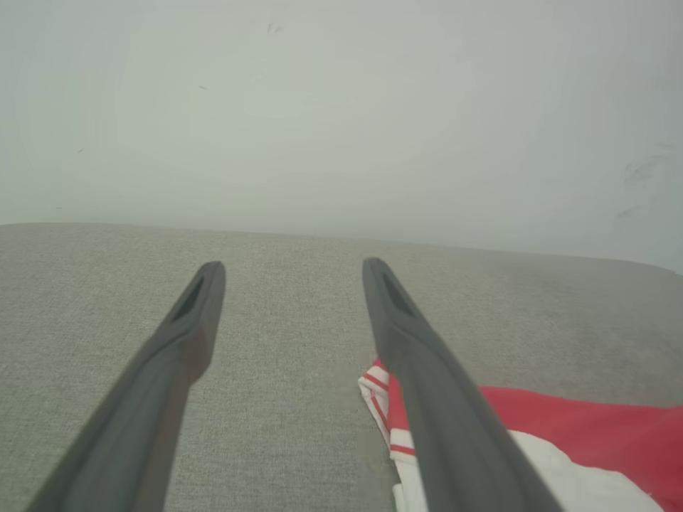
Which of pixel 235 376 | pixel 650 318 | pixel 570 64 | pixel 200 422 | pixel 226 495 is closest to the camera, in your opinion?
pixel 226 495

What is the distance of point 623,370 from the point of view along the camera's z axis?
0.340 metres

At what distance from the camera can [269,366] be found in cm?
27.7

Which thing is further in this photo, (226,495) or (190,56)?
(190,56)

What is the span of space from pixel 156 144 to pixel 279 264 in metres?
0.346

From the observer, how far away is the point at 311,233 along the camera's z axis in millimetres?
683

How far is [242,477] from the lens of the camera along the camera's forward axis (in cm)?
20.7

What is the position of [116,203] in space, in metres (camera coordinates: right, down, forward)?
(-0.413, -0.096, 0.602)

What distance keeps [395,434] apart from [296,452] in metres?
0.069

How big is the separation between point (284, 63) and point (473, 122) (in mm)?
336

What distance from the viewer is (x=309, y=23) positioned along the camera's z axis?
1.647 ft

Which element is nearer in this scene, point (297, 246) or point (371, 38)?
point (297, 246)

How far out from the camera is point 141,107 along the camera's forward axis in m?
0.526

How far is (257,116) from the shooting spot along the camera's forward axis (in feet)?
1.836

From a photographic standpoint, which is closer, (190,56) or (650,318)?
(650,318)

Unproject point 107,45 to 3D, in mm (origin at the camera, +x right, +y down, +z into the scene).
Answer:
(-350, -316, 474)

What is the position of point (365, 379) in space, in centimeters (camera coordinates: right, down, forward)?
(1.8, 9.7, 28.2)

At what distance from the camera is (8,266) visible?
0.334 meters

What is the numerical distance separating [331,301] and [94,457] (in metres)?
0.309

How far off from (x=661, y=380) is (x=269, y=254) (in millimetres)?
412

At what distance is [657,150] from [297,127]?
0.696 m

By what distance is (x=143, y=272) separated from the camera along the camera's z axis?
355mm

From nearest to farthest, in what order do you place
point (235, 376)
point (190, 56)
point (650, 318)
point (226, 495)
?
point (226, 495) < point (235, 376) < point (650, 318) < point (190, 56)
